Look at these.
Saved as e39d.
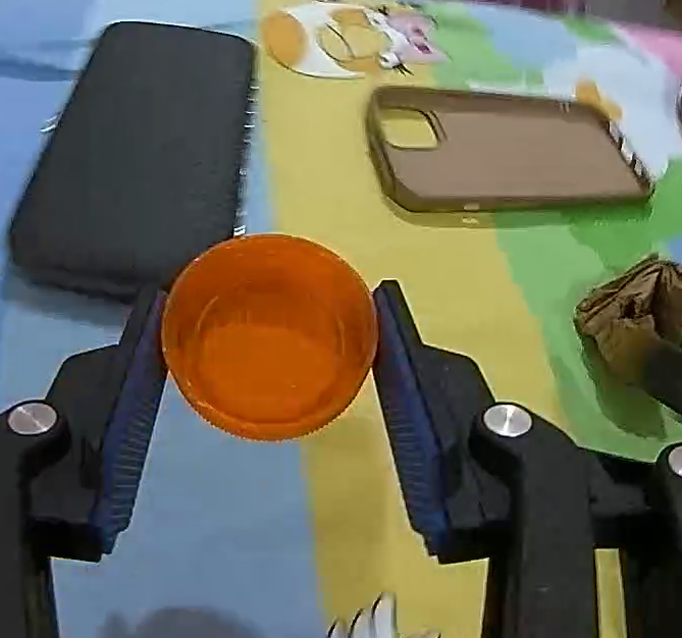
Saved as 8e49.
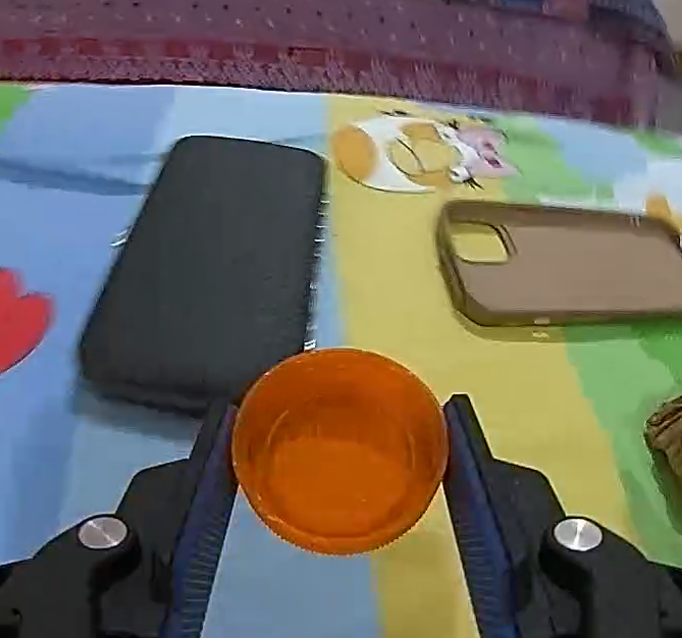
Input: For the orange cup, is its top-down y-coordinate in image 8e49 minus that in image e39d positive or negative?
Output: Positive
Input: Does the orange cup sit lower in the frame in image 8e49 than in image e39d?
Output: Yes
